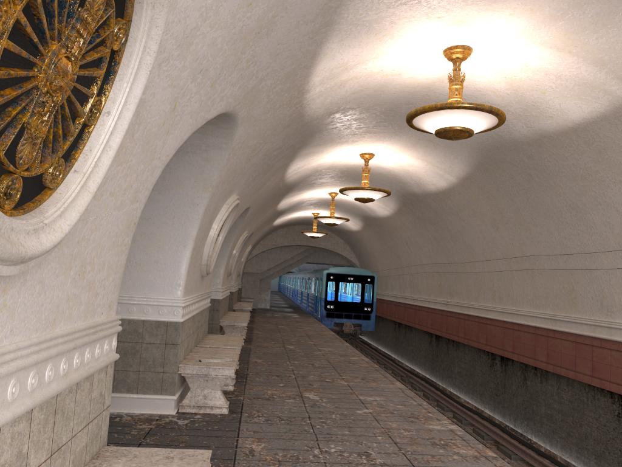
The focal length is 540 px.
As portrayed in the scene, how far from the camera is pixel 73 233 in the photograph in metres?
2.22

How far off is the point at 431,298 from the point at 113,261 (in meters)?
12.8

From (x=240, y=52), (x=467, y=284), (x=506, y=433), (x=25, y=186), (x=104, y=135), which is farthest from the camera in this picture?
(x=467, y=284)

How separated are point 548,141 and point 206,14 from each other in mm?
5645

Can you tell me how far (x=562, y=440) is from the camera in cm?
841

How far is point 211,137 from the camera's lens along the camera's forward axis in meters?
5.06

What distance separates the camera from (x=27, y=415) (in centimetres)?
198

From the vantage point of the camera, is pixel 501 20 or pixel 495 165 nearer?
pixel 501 20

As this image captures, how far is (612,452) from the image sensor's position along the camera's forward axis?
23.7 ft

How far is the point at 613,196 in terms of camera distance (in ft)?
21.9

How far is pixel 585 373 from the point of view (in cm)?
777

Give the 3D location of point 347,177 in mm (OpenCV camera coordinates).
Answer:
(876, -1340, 12846)

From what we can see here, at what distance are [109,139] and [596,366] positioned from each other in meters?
7.59

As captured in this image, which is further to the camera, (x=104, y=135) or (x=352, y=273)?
(x=352, y=273)

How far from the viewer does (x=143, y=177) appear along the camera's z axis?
3.03m

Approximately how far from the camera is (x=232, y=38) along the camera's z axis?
10.4 ft

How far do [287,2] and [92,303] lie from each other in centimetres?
216

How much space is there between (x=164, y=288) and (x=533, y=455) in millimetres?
5830

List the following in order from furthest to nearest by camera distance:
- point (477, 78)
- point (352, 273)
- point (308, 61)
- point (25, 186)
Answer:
1. point (352, 273)
2. point (477, 78)
3. point (308, 61)
4. point (25, 186)

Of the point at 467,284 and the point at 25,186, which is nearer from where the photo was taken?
the point at 25,186

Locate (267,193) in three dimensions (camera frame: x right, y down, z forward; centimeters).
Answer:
(-89, -83, 1100)

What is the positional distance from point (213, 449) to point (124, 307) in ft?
6.33

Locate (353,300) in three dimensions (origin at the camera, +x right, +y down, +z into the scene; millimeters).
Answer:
(1665, 2586, 20947)
